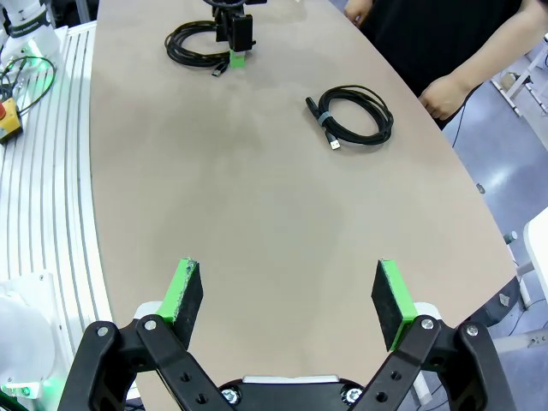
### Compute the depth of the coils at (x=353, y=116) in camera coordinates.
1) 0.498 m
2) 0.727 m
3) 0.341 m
1

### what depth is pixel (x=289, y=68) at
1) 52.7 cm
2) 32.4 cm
1

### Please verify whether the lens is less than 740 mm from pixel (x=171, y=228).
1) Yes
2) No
1

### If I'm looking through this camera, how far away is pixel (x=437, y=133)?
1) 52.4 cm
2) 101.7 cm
1

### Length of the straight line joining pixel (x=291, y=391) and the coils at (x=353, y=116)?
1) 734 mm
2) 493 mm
2

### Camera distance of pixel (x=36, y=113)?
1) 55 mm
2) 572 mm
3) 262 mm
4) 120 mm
2

